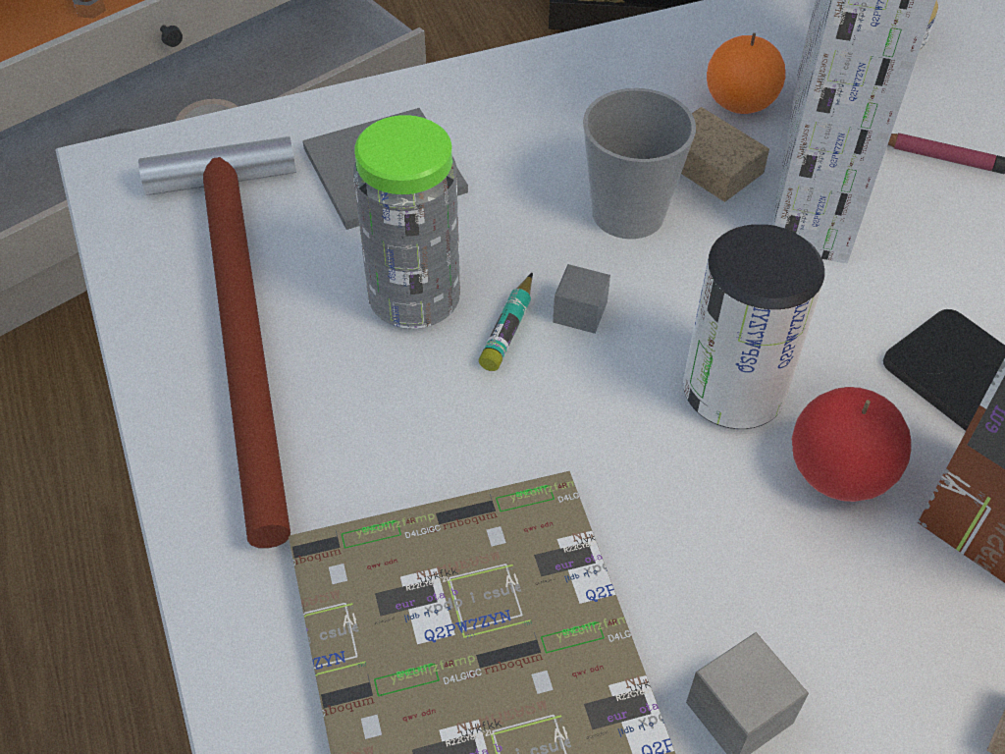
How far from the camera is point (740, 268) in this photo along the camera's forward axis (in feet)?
2.219

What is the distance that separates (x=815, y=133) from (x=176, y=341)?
43.8cm

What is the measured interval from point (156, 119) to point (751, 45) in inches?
45.99

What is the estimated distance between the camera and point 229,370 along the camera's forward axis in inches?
29.86

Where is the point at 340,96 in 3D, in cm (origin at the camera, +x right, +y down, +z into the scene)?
(-12.9, -22.3, 95.7)

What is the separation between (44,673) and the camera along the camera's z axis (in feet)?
4.937

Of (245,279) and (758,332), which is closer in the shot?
(758,332)

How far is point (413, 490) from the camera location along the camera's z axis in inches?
28.66

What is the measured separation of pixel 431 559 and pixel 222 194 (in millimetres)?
326

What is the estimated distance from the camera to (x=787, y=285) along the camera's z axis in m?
0.669

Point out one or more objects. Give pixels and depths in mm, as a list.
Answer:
- cube (746, 696): 606 mm
- can (751, 324): 676 mm

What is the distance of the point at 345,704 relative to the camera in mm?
630

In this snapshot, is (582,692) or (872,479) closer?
(582,692)

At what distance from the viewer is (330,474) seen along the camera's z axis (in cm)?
73.5

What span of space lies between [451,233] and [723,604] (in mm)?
279

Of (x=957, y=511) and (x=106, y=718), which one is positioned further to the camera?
(x=106, y=718)

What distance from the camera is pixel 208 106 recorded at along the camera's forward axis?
1813 millimetres

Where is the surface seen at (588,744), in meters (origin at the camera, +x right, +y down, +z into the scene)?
(0.044, 0.189, 0.617)
